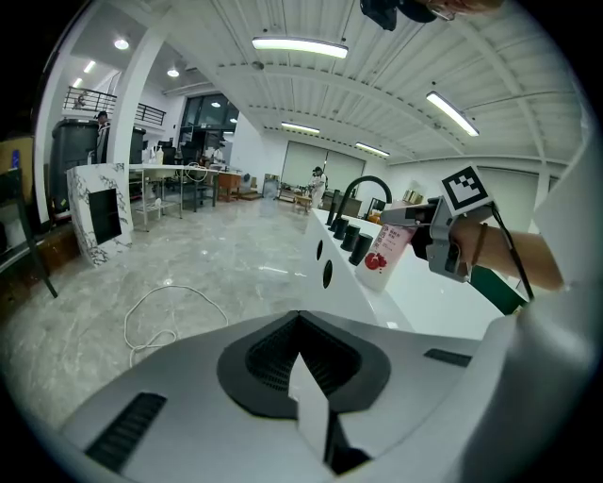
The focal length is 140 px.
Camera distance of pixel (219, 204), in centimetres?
316.2 centimetres.

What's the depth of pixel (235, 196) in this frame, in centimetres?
413.0 centimetres.

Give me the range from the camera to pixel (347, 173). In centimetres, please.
502.2 centimetres.

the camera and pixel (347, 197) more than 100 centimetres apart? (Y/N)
N.

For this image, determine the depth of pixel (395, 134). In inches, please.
120.5 inches.

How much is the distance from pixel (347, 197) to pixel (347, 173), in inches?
210.8 inches.

